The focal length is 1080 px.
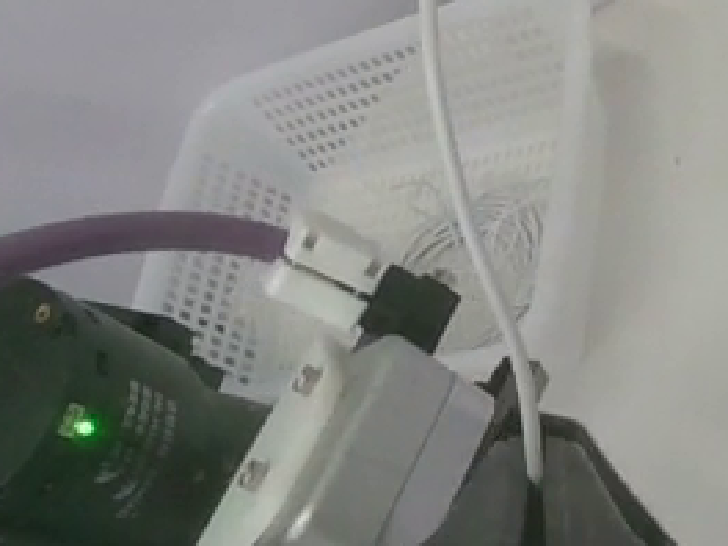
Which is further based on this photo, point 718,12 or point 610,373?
point 718,12

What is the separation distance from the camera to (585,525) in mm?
103

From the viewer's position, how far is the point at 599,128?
67.5cm

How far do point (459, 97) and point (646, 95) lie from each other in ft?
0.431

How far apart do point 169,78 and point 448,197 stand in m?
0.247

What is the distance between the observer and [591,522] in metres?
0.103

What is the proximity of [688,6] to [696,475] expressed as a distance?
0.338 m

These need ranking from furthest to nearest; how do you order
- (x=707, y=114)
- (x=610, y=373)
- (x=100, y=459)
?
(x=707, y=114) > (x=610, y=373) > (x=100, y=459)

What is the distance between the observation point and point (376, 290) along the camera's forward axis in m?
0.204

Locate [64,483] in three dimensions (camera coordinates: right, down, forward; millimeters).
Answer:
(-65, 47, 248)

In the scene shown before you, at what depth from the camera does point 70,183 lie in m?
0.872

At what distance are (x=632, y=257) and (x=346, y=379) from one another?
1.613ft

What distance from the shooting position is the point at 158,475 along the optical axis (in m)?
0.255

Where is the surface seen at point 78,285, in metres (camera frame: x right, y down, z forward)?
(-0.223, 0.012, 0.906)

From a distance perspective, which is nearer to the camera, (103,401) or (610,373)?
(103,401)

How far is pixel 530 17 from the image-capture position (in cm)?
68.5

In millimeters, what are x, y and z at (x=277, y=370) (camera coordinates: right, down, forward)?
(-62, 73, 817)

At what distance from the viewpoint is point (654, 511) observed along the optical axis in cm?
57.0

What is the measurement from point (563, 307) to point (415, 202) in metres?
0.236

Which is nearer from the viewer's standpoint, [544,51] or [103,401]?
[103,401]

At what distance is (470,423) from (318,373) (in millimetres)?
30

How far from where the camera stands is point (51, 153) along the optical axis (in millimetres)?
856

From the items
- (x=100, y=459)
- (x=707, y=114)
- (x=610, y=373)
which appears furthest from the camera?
(x=707, y=114)
